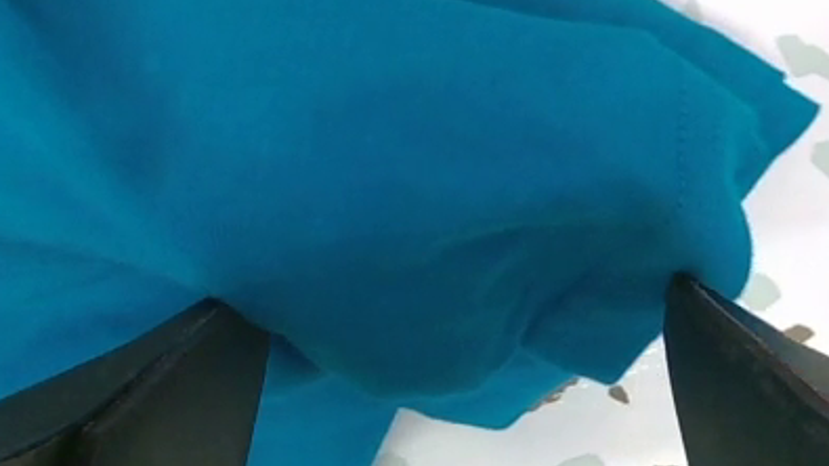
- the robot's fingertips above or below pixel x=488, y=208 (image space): Below.
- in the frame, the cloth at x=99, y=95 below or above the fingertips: Above.
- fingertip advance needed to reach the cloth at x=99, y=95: 1 inch.
